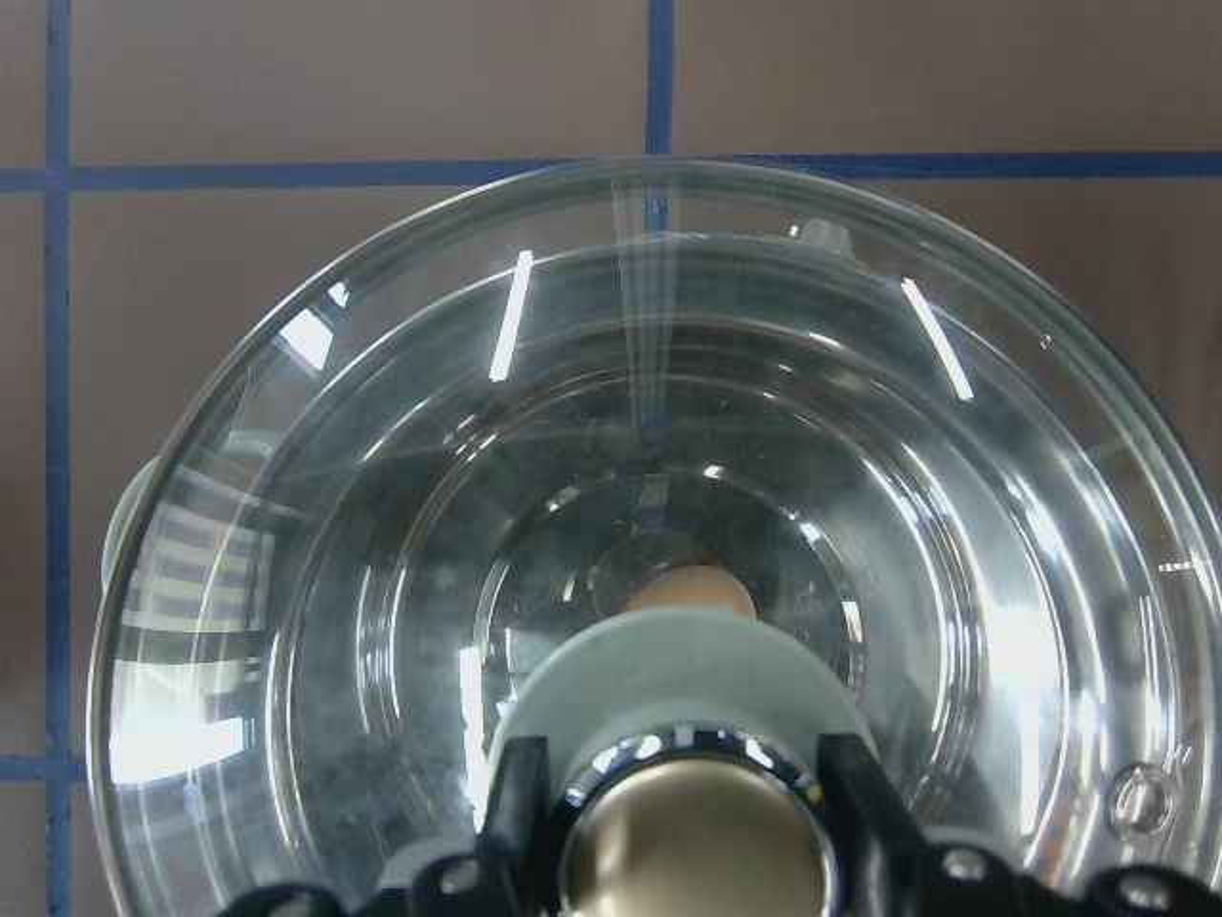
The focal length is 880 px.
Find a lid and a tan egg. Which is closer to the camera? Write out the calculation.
Lid: at (596, 377), depth ~ 25.9 cm
Tan egg: at (707, 587), depth ~ 29.5 cm
Comparison: 25.9 < 29.5
Closer: lid
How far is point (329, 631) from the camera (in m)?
0.244
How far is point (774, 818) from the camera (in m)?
0.132
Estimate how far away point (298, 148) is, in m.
0.352
